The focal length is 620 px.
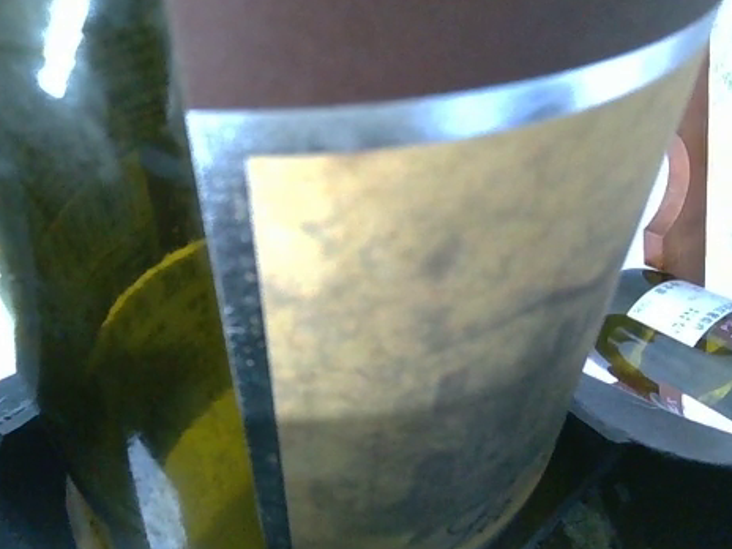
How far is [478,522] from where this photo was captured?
0.265 feet

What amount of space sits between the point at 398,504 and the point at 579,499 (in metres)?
0.035

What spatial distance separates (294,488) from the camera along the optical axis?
6.5 centimetres

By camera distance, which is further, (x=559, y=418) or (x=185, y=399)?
(x=559, y=418)

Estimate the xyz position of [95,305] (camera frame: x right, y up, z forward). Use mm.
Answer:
(-26, -3, 57)

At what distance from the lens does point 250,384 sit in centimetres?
5.6

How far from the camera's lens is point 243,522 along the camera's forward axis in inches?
2.76

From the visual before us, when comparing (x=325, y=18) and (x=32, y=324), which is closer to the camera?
(x=325, y=18)

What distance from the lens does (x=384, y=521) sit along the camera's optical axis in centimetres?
7.1

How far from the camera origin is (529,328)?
6.0cm

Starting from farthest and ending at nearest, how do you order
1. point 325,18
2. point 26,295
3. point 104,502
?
point 104,502
point 26,295
point 325,18

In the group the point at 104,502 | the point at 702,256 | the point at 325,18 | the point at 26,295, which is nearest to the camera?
the point at 325,18

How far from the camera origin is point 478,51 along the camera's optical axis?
0.136ft

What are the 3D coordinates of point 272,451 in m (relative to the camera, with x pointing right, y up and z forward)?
(-0.009, -0.018, 0.062)

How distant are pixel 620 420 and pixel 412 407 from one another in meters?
0.042

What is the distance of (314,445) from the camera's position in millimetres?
61

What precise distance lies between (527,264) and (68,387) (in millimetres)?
52

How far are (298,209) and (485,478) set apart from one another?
0.045 metres

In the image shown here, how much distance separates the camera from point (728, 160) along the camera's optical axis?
52.2 centimetres

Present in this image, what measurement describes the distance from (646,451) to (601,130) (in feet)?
0.139

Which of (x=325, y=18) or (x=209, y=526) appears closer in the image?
(x=325, y=18)

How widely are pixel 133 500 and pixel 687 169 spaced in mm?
390

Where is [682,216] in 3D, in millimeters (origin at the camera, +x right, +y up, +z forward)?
(194, 36, 391)
